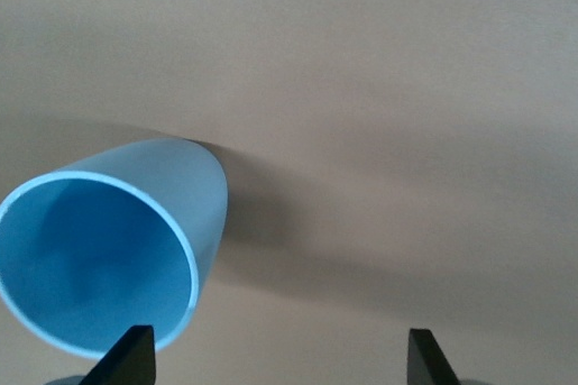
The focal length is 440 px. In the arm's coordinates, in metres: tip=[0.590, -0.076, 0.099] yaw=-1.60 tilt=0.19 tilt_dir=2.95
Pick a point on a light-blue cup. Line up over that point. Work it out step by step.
Light-blue cup: pixel (102, 245)
Where the gripper would land: (298, 229)
Offset right in the image ≈ -0.098 m
Offset up in the image ≈ 0.010 m (measured parallel to the ground, though from here the point appears below the landing spot)
Image right, in the arm's axes = (cos(yaw), sin(yaw)) = (cos(-1.60), sin(-1.60)) = (-0.029, -1.000)
Image up, in the arm's axes = (-sin(yaw), cos(yaw)) = (1.000, -0.029)
Move = offset right · image right + offset up · image up = -0.098 · (-0.029, -1.000) + 0.010 · (1.000, -0.029) = (0.013, 0.098) m
Goal = tip + move = (0.590, -0.076) + (0.013, 0.098) = (0.603, 0.022) m
Distance to move = √(0.013² + 0.098²) = 0.099 m
Lined up to begin with (within 0.02 m)? 0.099 ≥ 0.02, so no
